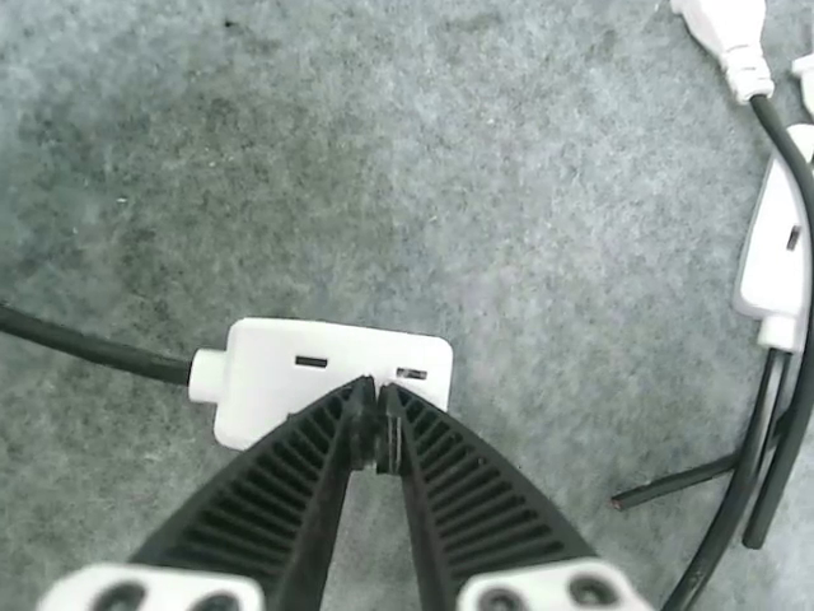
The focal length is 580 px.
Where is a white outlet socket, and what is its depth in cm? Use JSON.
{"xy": [275, 376], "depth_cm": 13.4}
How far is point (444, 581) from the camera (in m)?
0.078
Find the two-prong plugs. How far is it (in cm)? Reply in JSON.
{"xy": [723, 29], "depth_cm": 15.8}
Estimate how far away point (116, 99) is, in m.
0.142
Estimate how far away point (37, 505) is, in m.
0.131
